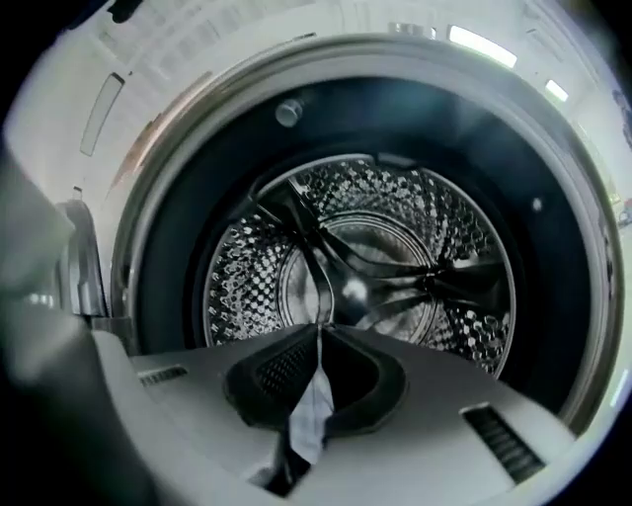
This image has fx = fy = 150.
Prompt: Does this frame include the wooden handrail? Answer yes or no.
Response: no

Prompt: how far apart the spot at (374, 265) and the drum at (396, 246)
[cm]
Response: approximately 9.2 cm

